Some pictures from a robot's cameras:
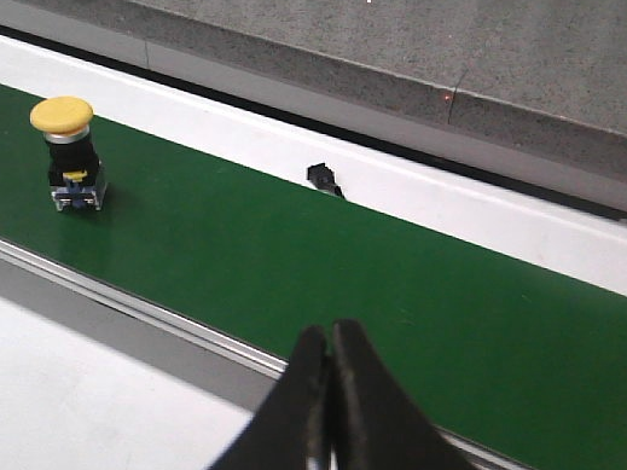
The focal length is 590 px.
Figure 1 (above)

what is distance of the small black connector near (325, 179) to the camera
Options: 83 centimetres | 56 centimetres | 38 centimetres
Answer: 56 centimetres
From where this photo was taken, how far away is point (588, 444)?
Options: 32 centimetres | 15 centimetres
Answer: 32 centimetres
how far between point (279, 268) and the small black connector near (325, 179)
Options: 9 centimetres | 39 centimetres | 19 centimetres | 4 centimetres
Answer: 19 centimetres
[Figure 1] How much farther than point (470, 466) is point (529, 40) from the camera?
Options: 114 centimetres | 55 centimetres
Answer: 55 centimetres
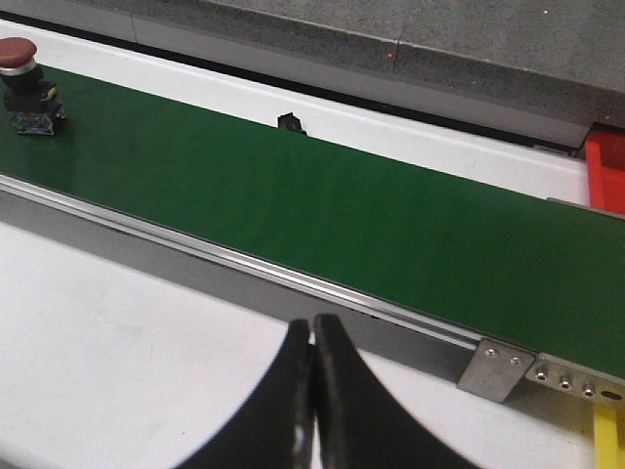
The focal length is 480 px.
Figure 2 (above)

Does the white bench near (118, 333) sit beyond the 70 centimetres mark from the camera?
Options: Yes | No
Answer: No
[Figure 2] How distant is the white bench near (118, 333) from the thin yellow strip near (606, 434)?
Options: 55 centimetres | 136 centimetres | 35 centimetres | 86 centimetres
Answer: 35 centimetres
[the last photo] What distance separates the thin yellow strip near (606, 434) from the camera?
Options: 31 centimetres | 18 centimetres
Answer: 31 centimetres
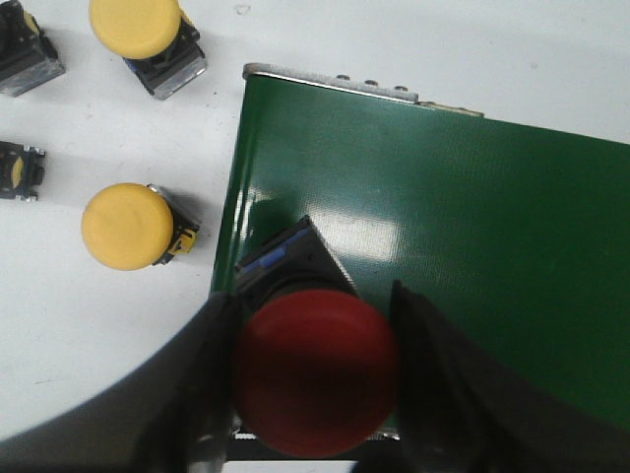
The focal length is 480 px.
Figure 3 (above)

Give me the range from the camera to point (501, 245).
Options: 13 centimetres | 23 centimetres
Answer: 23 centimetres
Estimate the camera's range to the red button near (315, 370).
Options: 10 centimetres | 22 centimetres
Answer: 10 centimetres
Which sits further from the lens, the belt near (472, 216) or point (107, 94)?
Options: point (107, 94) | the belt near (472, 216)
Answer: point (107, 94)
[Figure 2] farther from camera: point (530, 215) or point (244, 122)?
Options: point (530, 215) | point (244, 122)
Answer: point (244, 122)
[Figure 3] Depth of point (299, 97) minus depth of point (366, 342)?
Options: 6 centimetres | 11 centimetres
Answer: 11 centimetres
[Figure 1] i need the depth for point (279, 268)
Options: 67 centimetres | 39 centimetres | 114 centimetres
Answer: 39 centimetres
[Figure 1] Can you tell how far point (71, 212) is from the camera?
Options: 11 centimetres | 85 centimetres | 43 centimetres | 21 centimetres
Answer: 43 centimetres
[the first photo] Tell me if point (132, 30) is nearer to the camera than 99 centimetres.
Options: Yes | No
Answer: Yes
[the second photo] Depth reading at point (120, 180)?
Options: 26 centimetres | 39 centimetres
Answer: 39 centimetres
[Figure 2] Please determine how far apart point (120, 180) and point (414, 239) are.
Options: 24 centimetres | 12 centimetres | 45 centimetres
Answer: 24 centimetres
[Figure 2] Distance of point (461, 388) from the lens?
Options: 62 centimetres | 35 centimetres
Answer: 35 centimetres
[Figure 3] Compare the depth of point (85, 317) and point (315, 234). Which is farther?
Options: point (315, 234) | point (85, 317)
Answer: point (85, 317)
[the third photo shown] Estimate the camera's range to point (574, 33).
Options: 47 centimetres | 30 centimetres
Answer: 30 centimetres
